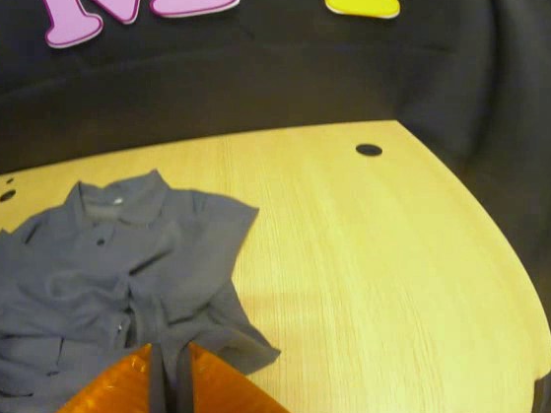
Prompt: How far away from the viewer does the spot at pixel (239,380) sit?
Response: 105 mm.

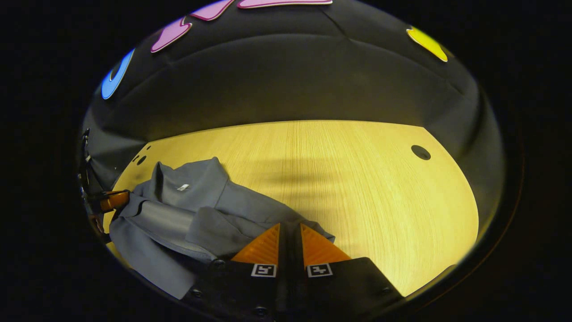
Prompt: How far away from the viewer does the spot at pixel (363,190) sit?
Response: 180 mm.

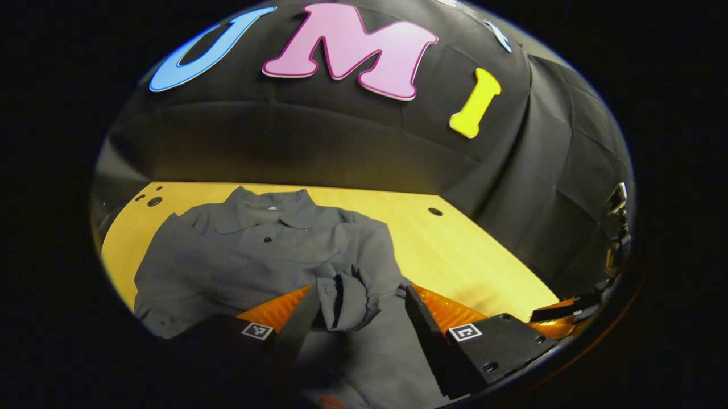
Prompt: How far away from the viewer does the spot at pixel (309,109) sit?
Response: 330 mm.

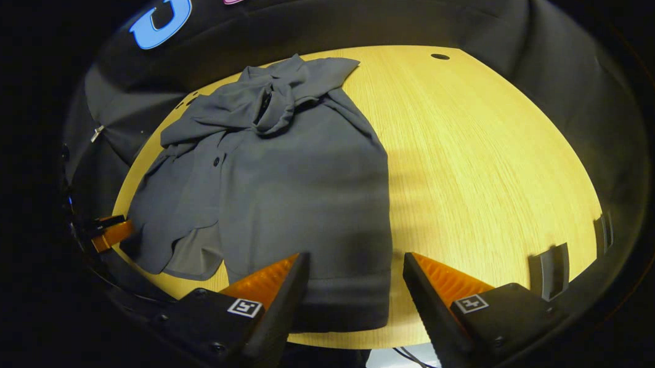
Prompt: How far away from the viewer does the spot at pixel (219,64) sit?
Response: 515 mm.

